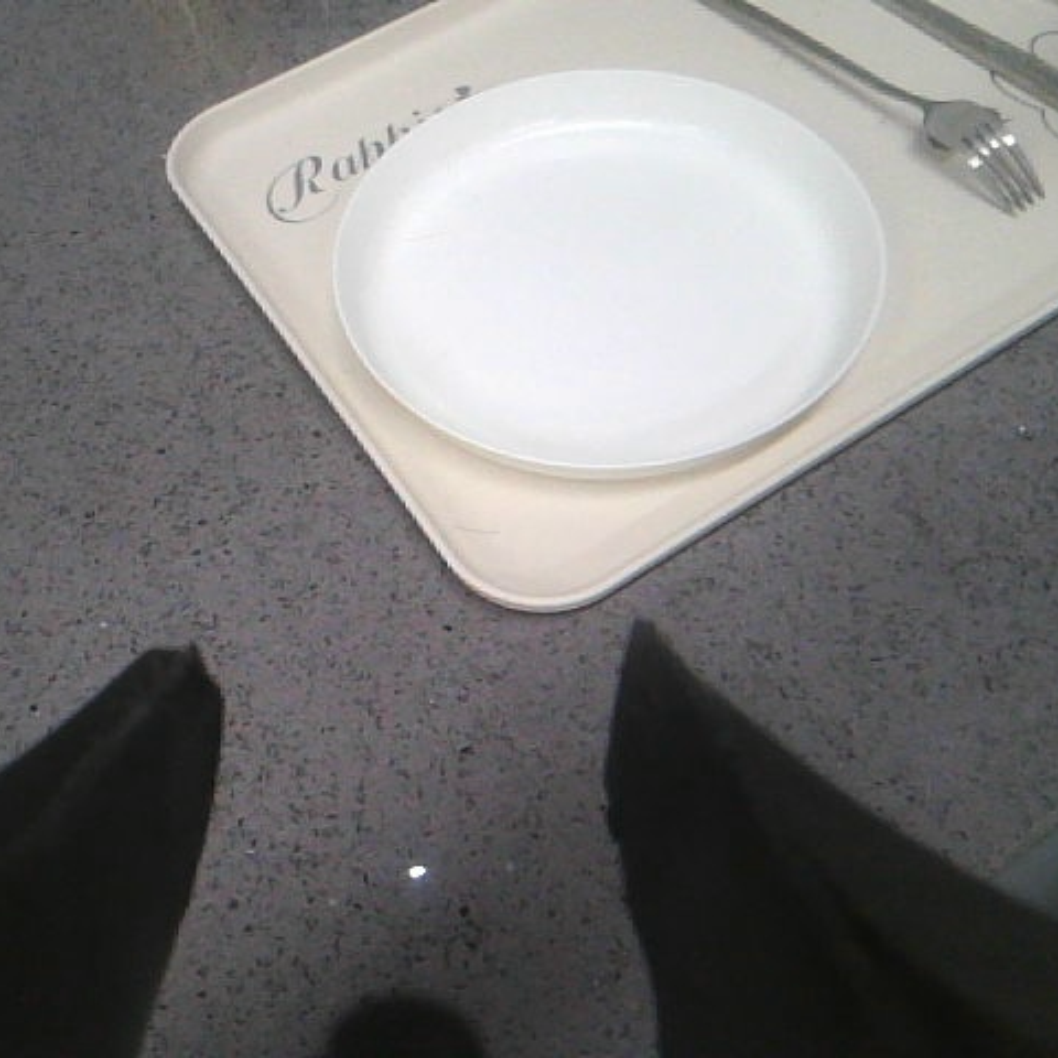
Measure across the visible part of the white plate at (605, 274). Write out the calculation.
Physical size ~ 18.2 cm
Edge pixels: (336, 273), (882, 273)
Apparent size = 882 - 336 = 546 px
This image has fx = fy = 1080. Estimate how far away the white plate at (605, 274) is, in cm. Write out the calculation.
Distance from the camera = focal length * physical size / apparent size = 1080 * 18.2 / 546 = 36.0 cm
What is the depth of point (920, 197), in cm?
38.7
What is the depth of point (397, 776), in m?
0.298
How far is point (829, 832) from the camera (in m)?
0.082
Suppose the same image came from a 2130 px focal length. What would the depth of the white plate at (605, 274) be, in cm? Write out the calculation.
Distance from the camera = focal length * physical size / apparent size = 2130 * 18.2 / 546 = 71.0 cm
